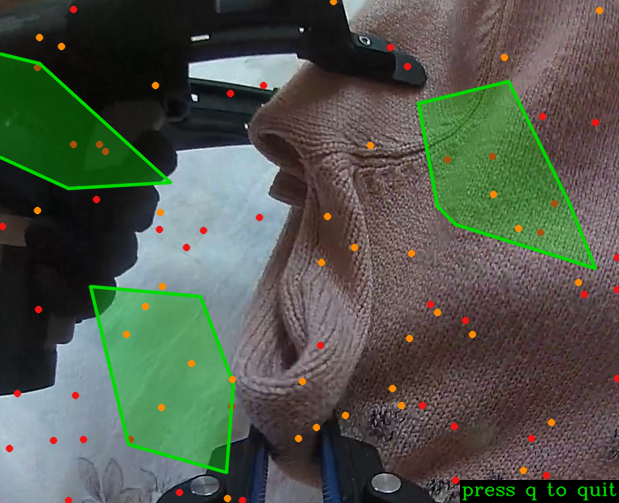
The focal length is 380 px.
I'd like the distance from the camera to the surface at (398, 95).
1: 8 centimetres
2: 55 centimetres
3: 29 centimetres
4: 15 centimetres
4
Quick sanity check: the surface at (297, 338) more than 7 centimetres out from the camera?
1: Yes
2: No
1
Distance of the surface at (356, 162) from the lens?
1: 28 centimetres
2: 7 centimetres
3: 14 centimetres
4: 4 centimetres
3
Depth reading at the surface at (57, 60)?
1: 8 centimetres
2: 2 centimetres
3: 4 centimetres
1
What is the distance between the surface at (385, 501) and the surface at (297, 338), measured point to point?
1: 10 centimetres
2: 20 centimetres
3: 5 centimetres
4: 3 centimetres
3
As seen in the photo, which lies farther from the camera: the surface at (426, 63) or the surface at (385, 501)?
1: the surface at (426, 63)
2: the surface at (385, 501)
1
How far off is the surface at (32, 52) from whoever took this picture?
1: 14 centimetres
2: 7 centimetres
2
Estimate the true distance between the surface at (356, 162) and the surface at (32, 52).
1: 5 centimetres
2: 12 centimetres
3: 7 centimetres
2
